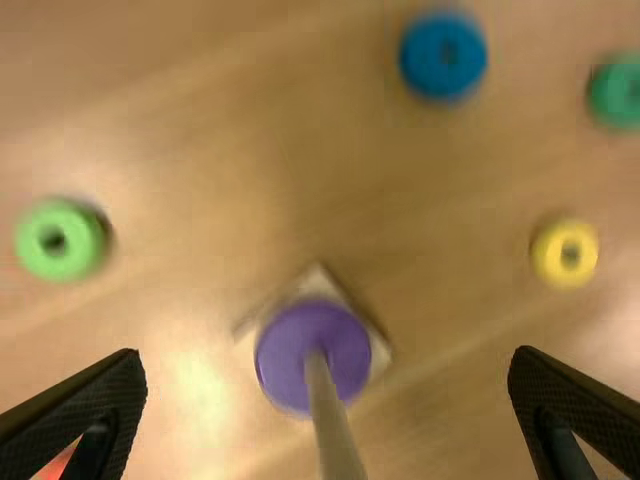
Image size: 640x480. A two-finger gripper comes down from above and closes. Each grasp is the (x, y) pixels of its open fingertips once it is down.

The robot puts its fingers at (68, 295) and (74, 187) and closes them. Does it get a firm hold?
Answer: Yes

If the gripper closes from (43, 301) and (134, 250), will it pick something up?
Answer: No

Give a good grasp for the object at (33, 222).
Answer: [[68, 190], [69, 293]]

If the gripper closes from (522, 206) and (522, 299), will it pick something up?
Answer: No

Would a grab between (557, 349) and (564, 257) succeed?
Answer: No

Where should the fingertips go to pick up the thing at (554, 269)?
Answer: [[555, 296], [559, 210]]

